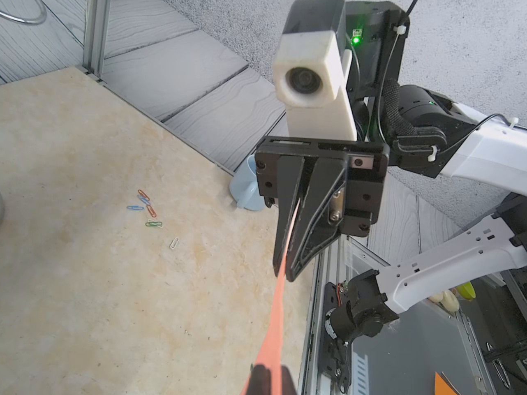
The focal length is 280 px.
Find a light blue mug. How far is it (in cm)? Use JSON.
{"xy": [243, 187], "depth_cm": 61.7}
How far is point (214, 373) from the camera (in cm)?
39.9
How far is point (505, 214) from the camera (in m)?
0.37
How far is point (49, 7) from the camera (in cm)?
53.4
